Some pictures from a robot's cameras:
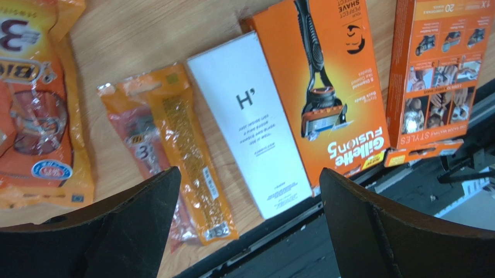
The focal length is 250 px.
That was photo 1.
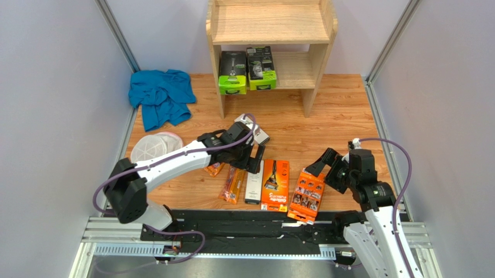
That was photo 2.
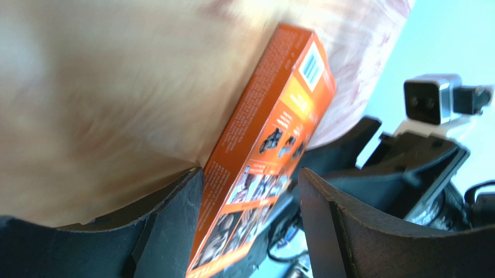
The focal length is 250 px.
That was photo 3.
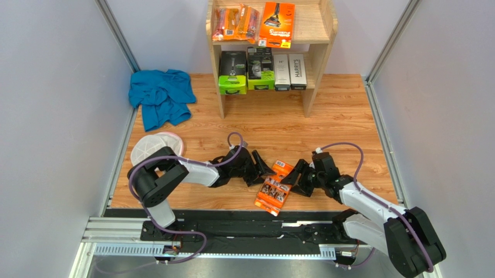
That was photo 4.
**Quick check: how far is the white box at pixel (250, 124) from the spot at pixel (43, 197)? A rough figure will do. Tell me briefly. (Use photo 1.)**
Approximately 19 centimeters.

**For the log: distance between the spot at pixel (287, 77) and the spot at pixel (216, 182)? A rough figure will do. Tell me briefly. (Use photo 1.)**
The distance is about 12 centimeters.

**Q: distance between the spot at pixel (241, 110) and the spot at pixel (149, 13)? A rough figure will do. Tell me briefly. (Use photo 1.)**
roughly 10 centimeters

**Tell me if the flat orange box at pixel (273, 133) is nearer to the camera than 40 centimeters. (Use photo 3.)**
Yes.

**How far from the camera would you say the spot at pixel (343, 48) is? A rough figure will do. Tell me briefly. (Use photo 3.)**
I'd say 26 centimeters.

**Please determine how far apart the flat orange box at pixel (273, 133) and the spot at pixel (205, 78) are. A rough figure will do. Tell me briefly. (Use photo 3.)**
It comes to 6 centimeters.

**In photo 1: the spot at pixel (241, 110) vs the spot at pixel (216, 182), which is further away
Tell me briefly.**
That's the spot at pixel (216, 182).

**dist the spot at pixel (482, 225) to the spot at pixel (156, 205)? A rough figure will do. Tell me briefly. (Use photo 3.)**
Estimated: 26 centimeters.

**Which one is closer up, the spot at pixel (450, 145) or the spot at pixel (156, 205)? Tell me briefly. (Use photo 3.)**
The spot at pixel (156, 205) is closer to the camera.

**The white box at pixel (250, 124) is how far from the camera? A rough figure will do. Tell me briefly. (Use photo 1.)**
Its depth is about 21 centimeters.

